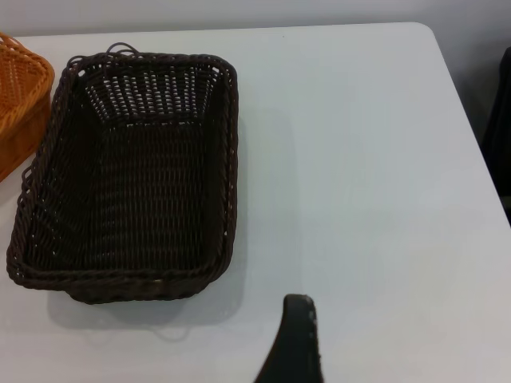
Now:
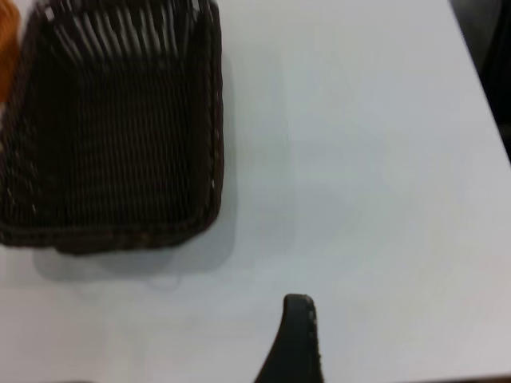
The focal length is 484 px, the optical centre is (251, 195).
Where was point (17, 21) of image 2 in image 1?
[52, 80]
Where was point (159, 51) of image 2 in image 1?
[180, 112]
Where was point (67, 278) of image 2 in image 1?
[79, 324]
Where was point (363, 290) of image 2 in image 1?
[372, 346]
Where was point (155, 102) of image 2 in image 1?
[174, 158]
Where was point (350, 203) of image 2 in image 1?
[359, 259]
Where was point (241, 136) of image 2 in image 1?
[254, 192]
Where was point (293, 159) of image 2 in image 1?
[304, 215]
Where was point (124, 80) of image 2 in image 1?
[146, 137]
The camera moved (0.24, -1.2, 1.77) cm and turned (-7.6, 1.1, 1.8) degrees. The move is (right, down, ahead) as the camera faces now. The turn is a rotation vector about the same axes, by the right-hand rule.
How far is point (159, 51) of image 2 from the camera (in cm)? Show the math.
In image 1: (180, 112)
Lens distortion: small
Corrected for the turn = (180, 112) rotated by (7.6, -1.1, -1.8) degrees = (164, 46)
Disparity in x = 164 - 159 = 5 px, too small to triangulate
Depth ~ 59.2 cm
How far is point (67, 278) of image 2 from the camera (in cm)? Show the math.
In image 1: (79, 324)
Lens distortion: small
Corrected for the turn = (79, 324) rotated by (7.6, -1.1, -1.8) degrees = (76, 263)
Disparity in y = 263 - 278 = -15 px
Pixels from centre = 263 - 195 = 68 px
Depth = (focal length * move down - pixels from centre * move ahead) / disparity = (484 * (-1.2) - 68 * 1.77) / (-15) = (-580.8 - 120.36) / (-15) = -701.16 / (-15) = 46.7 cm
